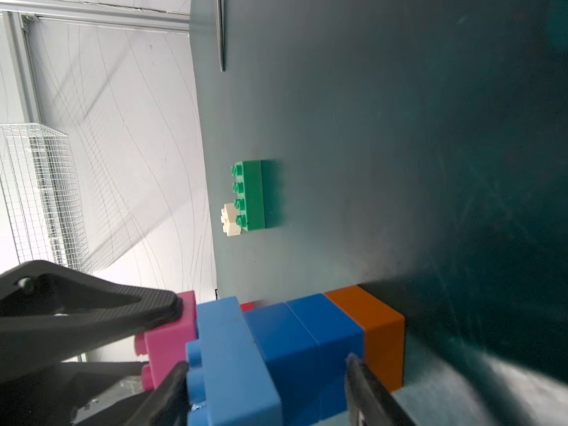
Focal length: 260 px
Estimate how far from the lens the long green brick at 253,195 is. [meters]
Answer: 0.253 metres, roughly.
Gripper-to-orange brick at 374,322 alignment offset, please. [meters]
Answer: Roughly 0.042 metres right and 0.013 metres up.
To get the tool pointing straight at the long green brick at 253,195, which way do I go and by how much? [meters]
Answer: Move 0.010 metres left and 0.002 metres up to align with the long green brick at 253,195.
